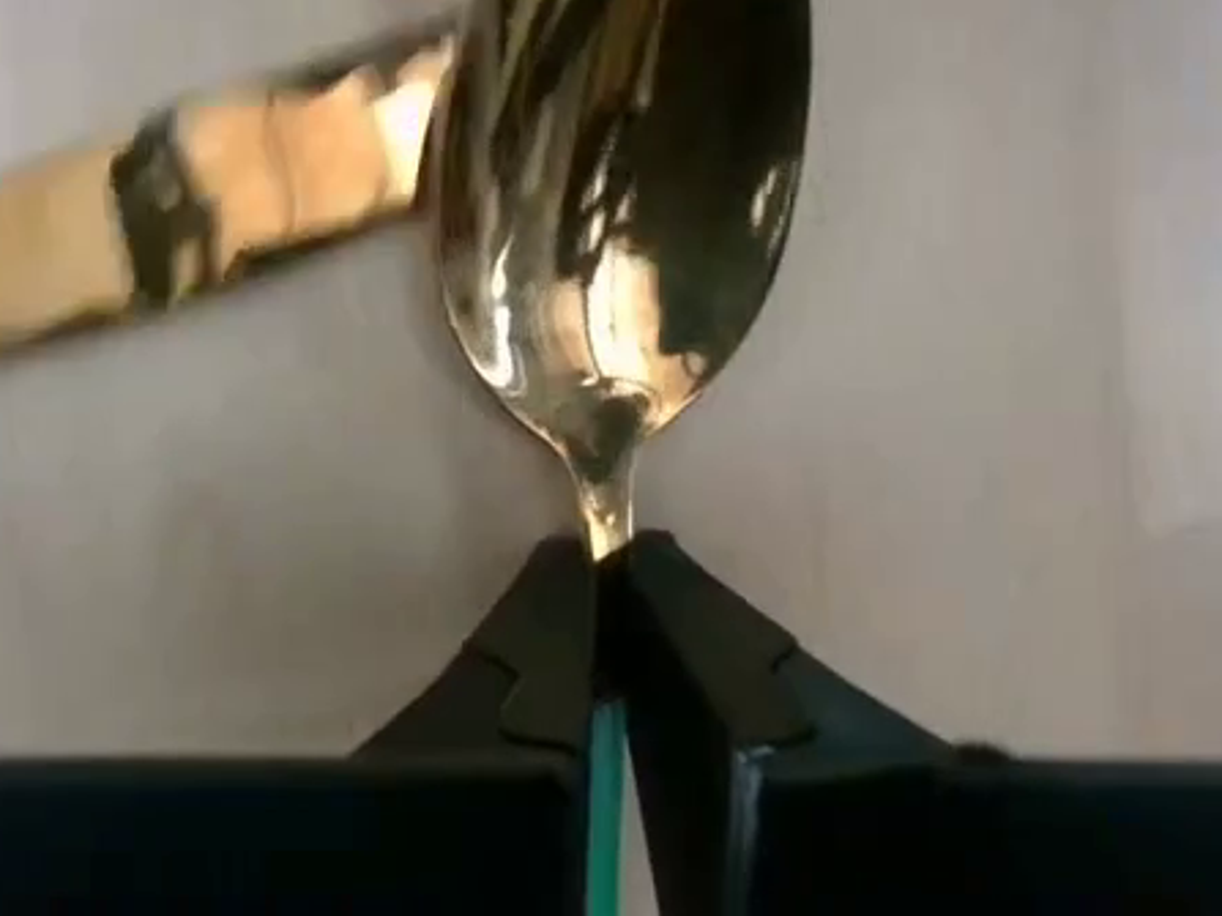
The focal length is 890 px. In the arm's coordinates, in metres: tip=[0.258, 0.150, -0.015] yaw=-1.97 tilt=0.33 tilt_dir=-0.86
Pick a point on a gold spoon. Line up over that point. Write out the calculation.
Gold spoon: at (627, 179)
Spot straight below the gripper: (612, 573)
Offset right in the image ~ -0.001 m
Offset up in the image ~ 0.046 m
Image right, in the arm's axes = (cos(yaw), sin(yaw)) = (cos(-1.97), sin(-1.97)) = (-0.389, -0.921)
Image up, in the arm's axes = (-sin(yaw), cos(yaw)) = (0.921, -0.389)
Move = offset right * image right + offset up * image up = -0.001 * (-0.389, -0.921) + 0.046 * (0.921, -0.389) = (0.043, -0.017) m
Goal = tip + move = (0.258, 0.150) + (0.043, -0.017) = (0.301, 0.133) m
Distance to move = sqrt(0.043**2 + (-0.017)**2) = 0.046 m
Already lined up (within 0.02 m)? 0.046 >= 0.02, so no
